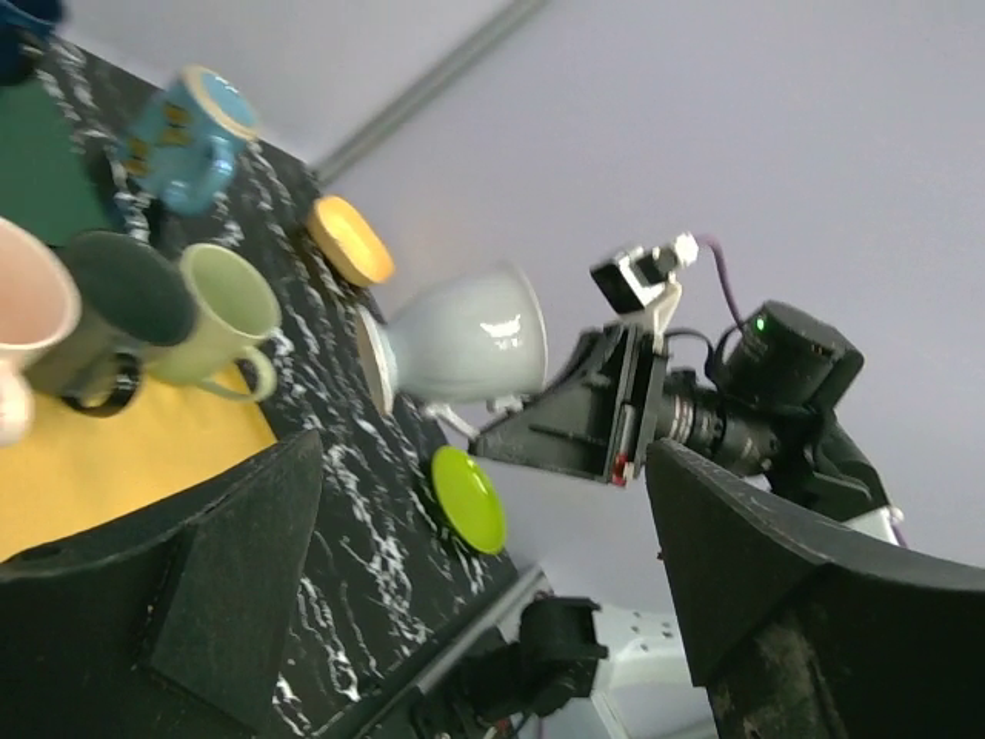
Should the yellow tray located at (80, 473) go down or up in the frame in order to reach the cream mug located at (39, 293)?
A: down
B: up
B
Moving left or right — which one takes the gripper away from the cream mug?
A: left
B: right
B
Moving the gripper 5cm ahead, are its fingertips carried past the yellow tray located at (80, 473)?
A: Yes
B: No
B
